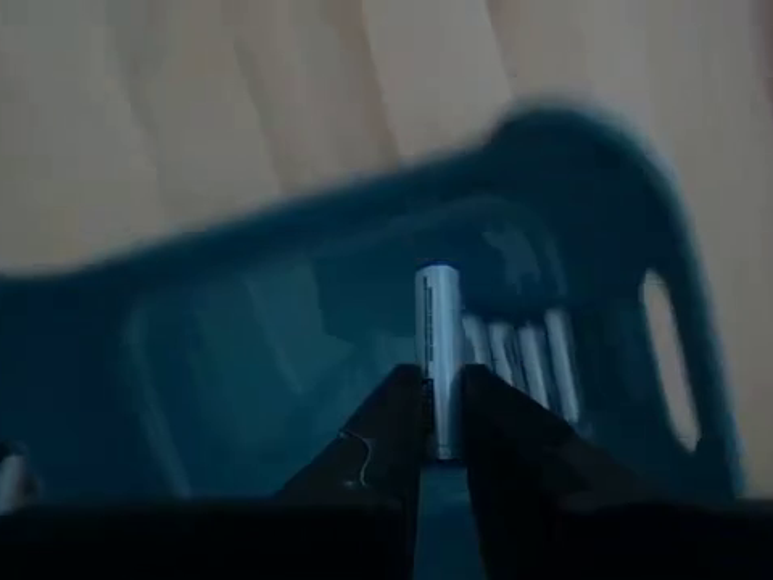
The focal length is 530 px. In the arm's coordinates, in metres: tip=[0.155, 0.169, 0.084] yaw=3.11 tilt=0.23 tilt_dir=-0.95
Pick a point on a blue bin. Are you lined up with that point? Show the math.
Blue bin: pixel (274, 323)
Spot straight below the gripper: (442, 382)
Offset right in the picture ≈ -0.067 m
Offset up in the picture ≈ -0.009 m (as if seen from straight overhead; perspective puts the point's pixel above the landing spot)
Picture right, in the arm's axes = (cos(yaw), sin(yaw)) = (cos(3.11), sin(3.11)) = (-1.000, 0.032)
Picture up, in the arm's axes = (-sin(yaw), cos(yaw)) = (-0.032, -1.000)
Move = offset right * picture right + offset up * picture up = -0.067 * (-1.000, 0.032) + (-0.009) * (-0.032, -1.000) = (0.067, 0.007) m
New position = tip + move = (0.155, 0.169) + (0.067, 0.007) = (0.222, 0.176) m
Distance to move = sqrt(0.067^2 + 0.007^2) = 0.067 m
Lined up (within 0.02 m)? 0.067 >= 0.02, so no
